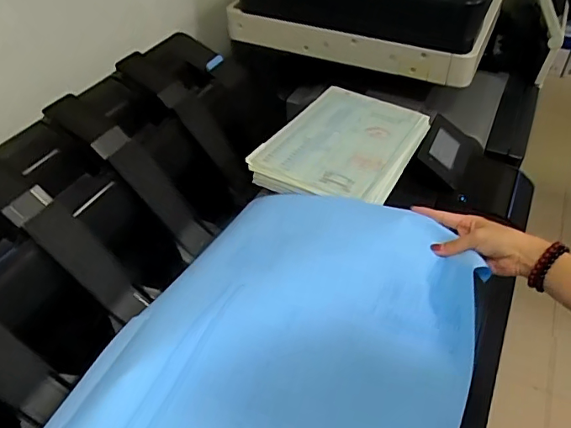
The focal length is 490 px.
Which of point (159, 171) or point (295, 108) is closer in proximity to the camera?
point (159, 171)

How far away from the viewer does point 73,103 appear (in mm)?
792

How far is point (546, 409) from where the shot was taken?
1.542 m

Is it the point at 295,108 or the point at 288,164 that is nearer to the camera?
the point at 288,164

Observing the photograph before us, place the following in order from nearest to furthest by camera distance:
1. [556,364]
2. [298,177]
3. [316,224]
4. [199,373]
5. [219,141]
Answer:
[199,373], [316,224], [298,177], [219,141], [556,364]

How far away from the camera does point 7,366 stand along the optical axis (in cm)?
61.0

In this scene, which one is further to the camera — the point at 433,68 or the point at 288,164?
the point at 433,68

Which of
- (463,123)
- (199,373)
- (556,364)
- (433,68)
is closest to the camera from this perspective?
(199,373)

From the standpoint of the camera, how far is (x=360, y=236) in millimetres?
664

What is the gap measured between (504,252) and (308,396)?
29.4 cm

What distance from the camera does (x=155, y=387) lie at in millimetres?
535

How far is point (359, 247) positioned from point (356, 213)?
0.057 m

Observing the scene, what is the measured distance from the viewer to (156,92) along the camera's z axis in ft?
2.853

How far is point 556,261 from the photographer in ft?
1.805

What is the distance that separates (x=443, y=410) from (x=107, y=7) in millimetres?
1361

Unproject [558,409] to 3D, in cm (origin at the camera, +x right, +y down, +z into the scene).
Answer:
(88.4, 63.2, 151.5)

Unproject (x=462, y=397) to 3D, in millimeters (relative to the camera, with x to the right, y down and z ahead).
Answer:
(200, 208, 539)

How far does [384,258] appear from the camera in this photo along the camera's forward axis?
0.638 metres

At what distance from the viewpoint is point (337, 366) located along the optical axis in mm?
560

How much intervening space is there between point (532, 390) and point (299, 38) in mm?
1405

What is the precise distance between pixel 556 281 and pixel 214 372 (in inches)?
15.97

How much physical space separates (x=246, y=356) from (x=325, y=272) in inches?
5.74

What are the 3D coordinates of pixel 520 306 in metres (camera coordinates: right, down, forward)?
(0.793, 0.312, 1.586)
